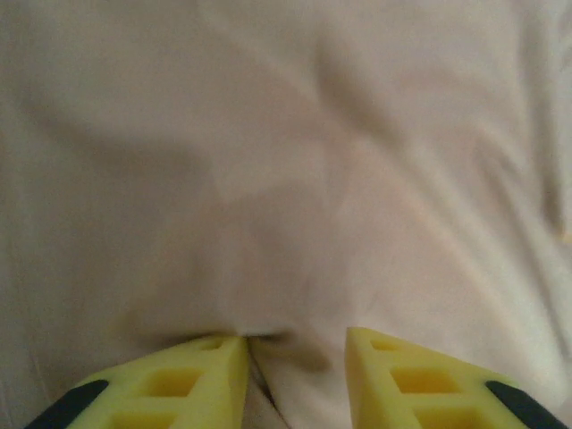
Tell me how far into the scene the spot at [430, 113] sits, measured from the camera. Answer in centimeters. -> 11.6 centimeters.
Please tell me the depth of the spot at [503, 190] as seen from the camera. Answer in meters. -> 0.140 meters.
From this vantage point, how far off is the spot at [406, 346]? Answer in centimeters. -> 7.7 centimeters.
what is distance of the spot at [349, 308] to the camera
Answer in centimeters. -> 10.9 centimeters.
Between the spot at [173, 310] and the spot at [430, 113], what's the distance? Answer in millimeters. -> 99 millimeters.
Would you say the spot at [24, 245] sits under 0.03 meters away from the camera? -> No.
